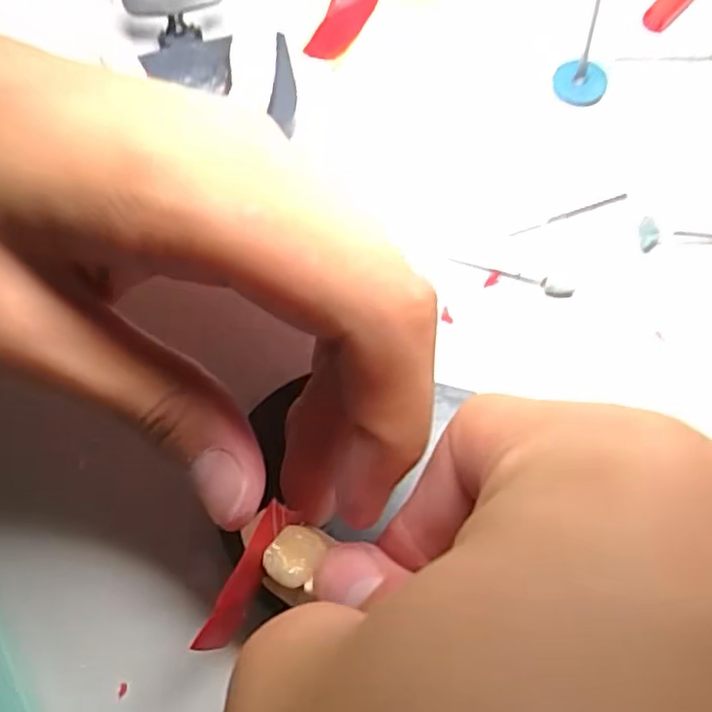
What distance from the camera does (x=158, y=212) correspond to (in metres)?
0.114

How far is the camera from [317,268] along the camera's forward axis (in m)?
0.111

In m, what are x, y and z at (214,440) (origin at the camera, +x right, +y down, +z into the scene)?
(-0.030, 0.018, 0.139)

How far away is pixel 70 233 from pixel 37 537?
0.096 m

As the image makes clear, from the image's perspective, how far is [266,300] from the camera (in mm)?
117

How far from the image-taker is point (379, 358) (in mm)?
114

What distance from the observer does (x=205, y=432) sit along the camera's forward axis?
0.139m

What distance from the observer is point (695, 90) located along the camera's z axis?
0.265 m

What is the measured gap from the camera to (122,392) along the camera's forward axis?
13.4 centimetres

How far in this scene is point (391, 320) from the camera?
0.111 metres

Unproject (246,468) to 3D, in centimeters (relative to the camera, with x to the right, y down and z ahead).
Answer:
(-2.3, 2.3, 13.6)

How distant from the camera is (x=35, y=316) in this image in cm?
12.5

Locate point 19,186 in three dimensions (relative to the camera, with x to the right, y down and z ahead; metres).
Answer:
(-0.060, -0.030, 0.118)

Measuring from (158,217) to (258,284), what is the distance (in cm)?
2.0

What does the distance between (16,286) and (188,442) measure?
1.77 inches

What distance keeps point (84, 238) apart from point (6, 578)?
0.103m
